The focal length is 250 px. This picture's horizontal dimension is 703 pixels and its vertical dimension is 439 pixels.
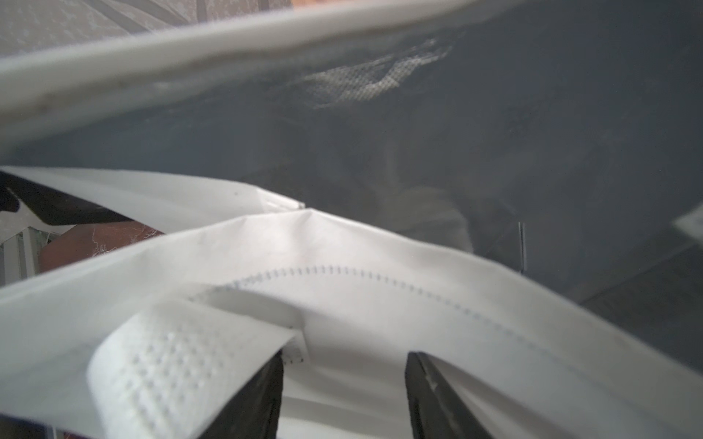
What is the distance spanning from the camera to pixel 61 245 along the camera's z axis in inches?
15.94

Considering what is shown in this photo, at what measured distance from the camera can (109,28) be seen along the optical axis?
0.39 m

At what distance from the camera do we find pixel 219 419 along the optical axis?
0.06 metres

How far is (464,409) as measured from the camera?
0.07 m

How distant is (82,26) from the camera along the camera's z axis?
368 millimetres

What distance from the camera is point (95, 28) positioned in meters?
0.38

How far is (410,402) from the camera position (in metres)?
0.09

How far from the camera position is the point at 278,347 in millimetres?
83

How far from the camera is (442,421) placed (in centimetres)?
6.3
